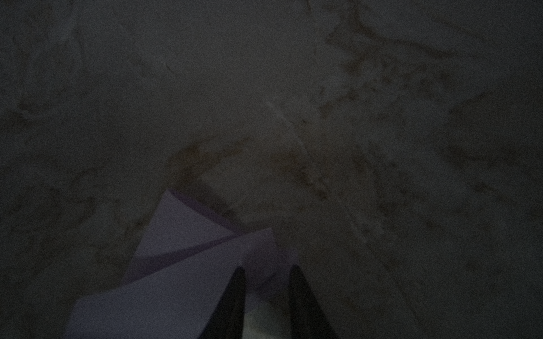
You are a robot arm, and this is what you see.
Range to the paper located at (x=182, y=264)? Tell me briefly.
The paper located at (x=182, y=264) sits about 4.0 inches away.
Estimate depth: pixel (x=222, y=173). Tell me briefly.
Roughly 4.4 inches from the viewpoint.
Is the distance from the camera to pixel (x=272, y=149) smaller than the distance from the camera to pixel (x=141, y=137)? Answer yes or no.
Yes.
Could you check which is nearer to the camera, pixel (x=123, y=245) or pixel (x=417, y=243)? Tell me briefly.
I'd say pixel (x=417, y=243).
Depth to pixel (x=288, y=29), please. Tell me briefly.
That's 4.3 inches.
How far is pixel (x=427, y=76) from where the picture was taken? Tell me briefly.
3.6 inches or so.
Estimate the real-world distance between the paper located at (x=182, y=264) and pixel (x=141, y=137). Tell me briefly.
About 3.2 inches.
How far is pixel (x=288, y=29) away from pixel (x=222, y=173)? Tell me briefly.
That's roughly 3.4 inches.
